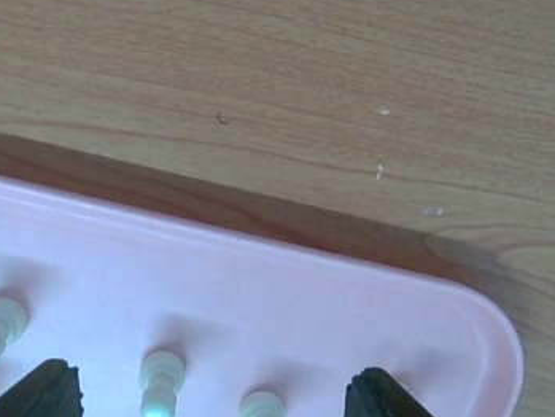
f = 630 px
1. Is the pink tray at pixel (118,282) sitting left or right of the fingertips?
left
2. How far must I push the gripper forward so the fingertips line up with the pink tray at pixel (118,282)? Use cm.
10.2cm
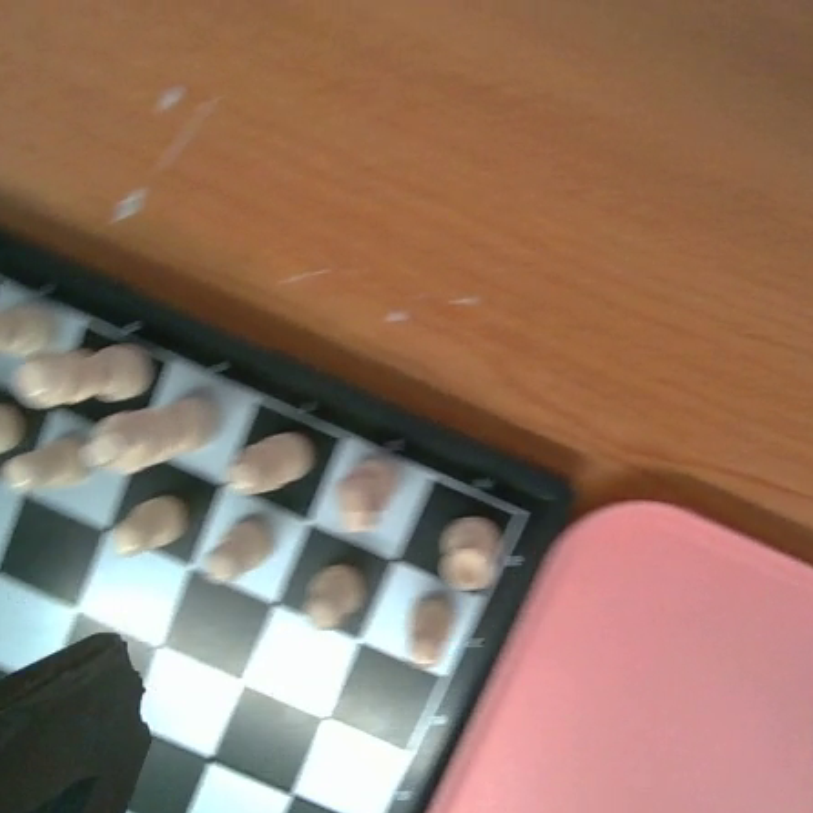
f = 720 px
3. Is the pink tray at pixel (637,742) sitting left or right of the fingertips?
right
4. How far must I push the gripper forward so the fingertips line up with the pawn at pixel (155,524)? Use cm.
12.2cm
